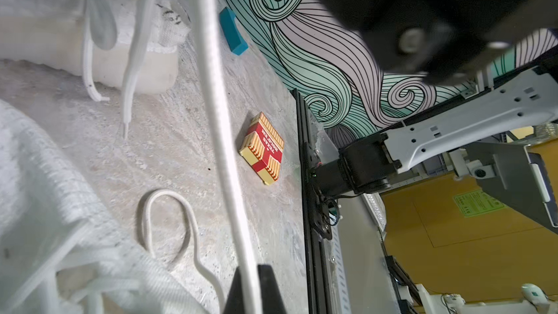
How far ahead, along the approach direction, is the red-and-yellow box at <263, 148> from the gripper fingers?
22.2 cm more.

how much do we shift the wrist sideways to center the fingers on the red-and-yellow box at <263, 148>
Best guess: 1.4 cm to the right.

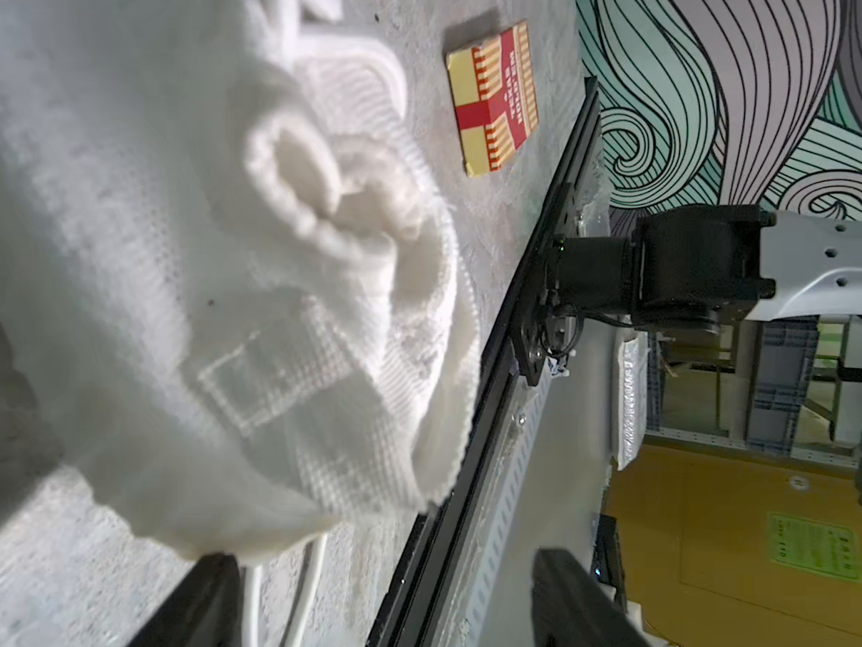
How far ahead, along the approach direction, is the flat red-and-yellow card box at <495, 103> from the gripper fingers?
23.7 cm more.

how much do we shift the wrist sideways to center the fingers on the flat red-and-yellow card box
Best guess: 6.4 cm to the right.

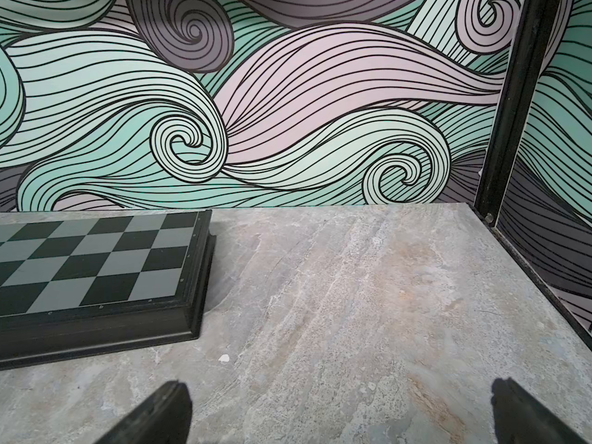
How far ahead, along the approach direction, is the folded chessboard at <40, 272> from the gripper fingers?
16.8 cm more.

how much do we shift the wrist sideways to center the fingers on the folded chessboard at <40, 272>
Best guess: 27.0 cm to the left.

